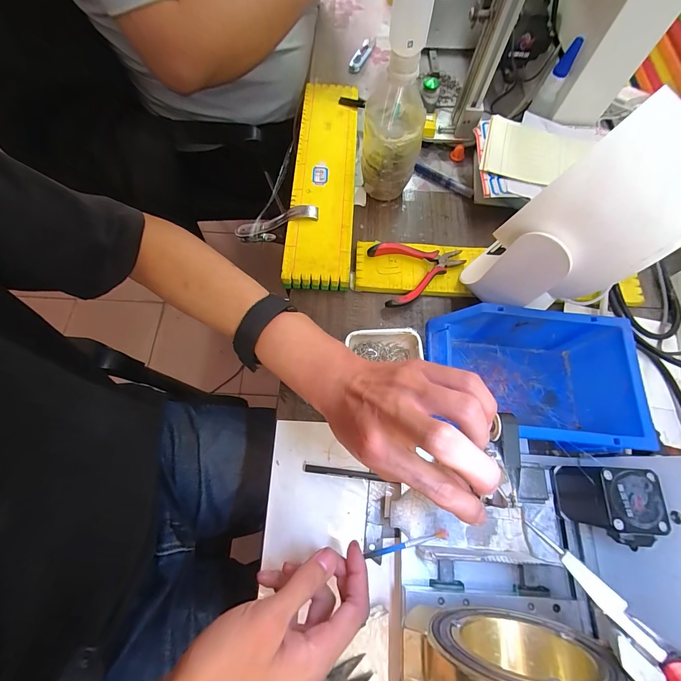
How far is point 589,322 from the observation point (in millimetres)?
310

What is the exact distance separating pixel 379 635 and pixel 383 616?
1.4 cm

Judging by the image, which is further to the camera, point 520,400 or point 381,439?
point 520,400

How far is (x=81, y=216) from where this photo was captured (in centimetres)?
25.3

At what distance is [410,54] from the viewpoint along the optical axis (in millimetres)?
303

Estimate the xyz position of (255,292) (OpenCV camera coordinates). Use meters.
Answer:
(-0.073, -0.042, 0.286)

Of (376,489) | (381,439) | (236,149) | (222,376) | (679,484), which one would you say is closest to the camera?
(381,439)

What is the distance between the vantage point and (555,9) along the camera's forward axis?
0.41 metres

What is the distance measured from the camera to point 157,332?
3.853ft

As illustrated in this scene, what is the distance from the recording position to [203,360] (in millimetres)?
1172

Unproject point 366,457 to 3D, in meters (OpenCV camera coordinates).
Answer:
(0.015, 0.068, 0.191)

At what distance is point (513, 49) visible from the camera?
1.421ft

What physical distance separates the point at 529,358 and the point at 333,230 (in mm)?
277

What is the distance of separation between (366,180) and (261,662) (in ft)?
1.60

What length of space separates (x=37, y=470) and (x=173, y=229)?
22.8cm

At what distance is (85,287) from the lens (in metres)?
0.32

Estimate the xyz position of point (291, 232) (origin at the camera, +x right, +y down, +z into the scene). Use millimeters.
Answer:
(-62, -135, 414)

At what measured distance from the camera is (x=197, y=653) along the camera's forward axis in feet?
0.63

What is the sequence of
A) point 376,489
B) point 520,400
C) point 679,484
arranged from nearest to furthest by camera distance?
point 679,484
point 376,489
point 520,400

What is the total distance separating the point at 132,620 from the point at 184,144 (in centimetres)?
74.2

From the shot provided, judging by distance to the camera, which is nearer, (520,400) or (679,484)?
(679,484)

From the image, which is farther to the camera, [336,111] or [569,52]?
[336,111]

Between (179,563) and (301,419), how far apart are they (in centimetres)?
23.5
